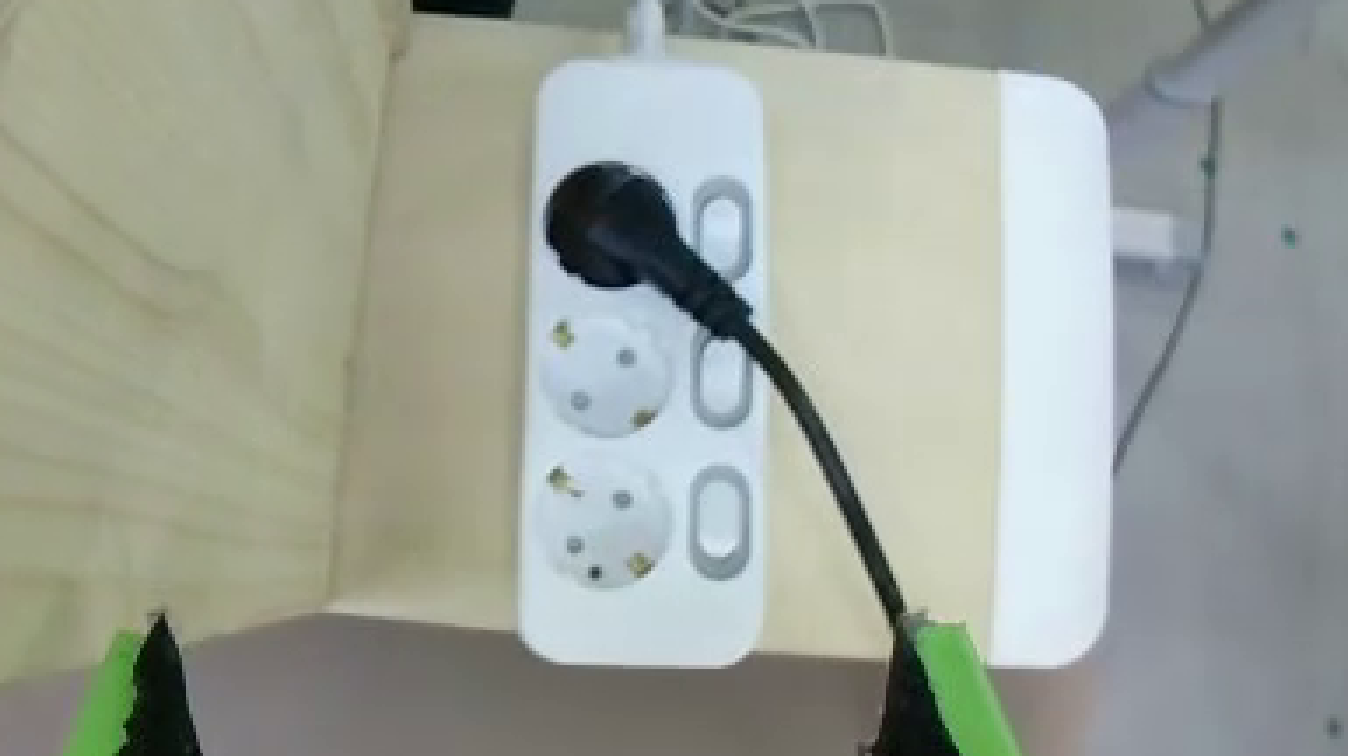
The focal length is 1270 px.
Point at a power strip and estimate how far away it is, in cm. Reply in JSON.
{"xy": [645, 414], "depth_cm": 35.4}
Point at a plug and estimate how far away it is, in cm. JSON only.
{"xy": [607, 215], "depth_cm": 35.5}
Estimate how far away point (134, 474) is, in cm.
18.7
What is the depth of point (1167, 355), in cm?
133.1
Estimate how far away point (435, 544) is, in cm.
38.6
